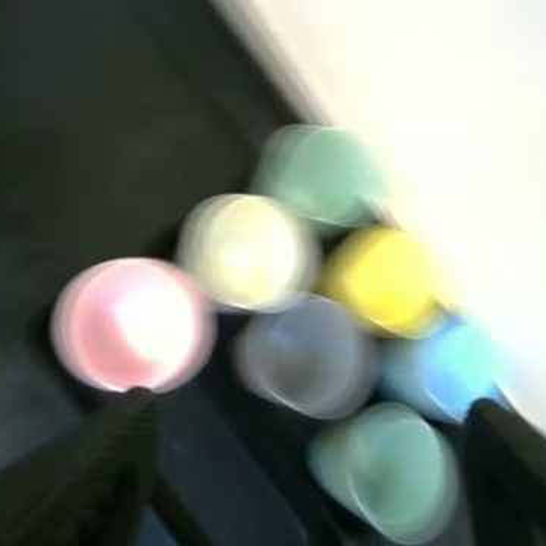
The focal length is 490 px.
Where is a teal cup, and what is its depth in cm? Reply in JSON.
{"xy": [385, 466], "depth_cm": 34.5}
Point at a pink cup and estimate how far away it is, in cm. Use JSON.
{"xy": [135, 322], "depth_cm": 29.2}
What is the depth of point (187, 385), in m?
0.364
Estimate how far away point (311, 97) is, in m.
0.410
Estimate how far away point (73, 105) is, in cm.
40.2
